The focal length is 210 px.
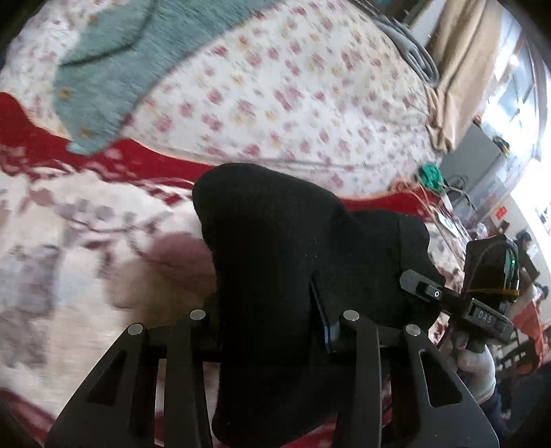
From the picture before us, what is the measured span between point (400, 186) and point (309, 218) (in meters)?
0.601

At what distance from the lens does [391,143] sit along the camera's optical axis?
1.832 ft

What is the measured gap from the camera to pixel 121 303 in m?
0.142

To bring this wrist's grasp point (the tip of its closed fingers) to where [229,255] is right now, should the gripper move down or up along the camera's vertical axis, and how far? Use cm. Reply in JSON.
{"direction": "up", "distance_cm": 2.0}

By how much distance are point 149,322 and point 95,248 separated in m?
0.096

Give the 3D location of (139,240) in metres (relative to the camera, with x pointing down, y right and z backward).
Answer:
(0.016, -0.142, -0.195)

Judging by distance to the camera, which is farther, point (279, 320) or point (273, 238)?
point (273, 238)

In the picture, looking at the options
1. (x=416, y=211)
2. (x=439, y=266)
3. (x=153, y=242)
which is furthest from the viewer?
(x=416, y=211)

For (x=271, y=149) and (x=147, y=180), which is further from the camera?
(x=271, y=149)

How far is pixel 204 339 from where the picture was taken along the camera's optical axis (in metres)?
0.072

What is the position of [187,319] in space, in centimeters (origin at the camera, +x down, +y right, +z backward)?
(4.0, -3.6, -7.8)

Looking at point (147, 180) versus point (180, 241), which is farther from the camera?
point (147, 180)

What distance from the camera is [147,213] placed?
0.226m

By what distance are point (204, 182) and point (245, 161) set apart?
305 mm

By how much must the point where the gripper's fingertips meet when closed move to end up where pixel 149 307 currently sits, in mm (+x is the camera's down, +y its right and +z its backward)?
(38, -109, -24)

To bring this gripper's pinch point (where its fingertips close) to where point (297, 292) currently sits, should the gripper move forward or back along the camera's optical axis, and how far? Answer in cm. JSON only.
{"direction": "back", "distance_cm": 3.6}

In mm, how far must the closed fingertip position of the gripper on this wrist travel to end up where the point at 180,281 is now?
107

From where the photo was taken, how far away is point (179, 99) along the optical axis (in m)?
0.313

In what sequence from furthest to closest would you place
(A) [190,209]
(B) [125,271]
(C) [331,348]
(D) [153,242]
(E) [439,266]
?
(E) [439,266] → (A) [190,209] → (D) [153,242] → (B) [125,271] → (C) [331,348]

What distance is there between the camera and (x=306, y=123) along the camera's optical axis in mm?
430

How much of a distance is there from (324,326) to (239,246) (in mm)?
56

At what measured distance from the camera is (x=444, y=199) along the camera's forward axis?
2.019 feet

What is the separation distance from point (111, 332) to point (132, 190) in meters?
0.190

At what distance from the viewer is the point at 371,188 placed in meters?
0.566

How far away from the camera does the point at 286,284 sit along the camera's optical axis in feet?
0.315

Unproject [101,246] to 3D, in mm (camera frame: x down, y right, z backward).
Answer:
(21, -176, -164)

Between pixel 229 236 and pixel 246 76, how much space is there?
0.388 m
